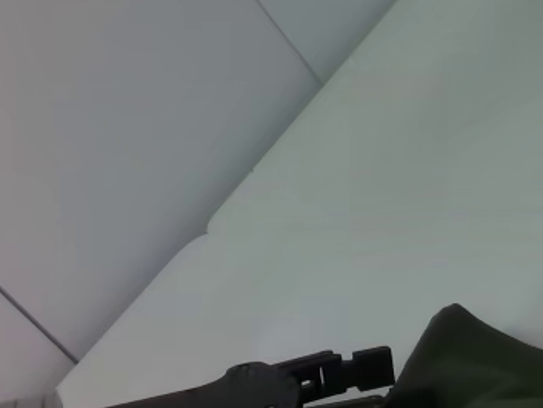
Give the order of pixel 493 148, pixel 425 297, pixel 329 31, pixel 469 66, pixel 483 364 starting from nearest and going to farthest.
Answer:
pixel 483 364 < pixel 425 297 < pixel 493 148 < pixel 469 66 < pixel 329 31

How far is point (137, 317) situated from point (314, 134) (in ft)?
0.78

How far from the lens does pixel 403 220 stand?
645 millimetres

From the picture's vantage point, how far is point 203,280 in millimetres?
808

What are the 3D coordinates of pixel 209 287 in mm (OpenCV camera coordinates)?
(-51, 69, 788)

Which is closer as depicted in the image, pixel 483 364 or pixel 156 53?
pixel 483 364

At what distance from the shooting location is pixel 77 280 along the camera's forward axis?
88.0 centimetres

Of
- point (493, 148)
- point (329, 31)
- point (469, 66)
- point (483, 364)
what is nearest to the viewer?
point (483, 364)

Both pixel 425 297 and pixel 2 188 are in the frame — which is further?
pixel 2 188

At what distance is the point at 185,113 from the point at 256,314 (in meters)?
0.31

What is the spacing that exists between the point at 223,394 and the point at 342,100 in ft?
1.78

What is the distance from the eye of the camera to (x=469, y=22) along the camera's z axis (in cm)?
85.7

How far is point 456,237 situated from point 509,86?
0.17m

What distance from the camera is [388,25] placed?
101.9 cm

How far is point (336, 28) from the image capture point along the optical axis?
1.04m

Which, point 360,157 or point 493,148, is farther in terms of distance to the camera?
point 360,157

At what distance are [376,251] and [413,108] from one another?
197mm

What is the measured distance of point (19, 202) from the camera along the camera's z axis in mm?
850

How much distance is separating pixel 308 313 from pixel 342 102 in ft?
1.11

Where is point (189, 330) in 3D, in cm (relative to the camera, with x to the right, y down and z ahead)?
(-6.3, 9.8, 74.8)

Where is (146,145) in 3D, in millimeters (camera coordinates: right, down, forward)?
(-120, -57, 915)

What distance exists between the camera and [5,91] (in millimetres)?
841

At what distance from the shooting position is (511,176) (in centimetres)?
59.5
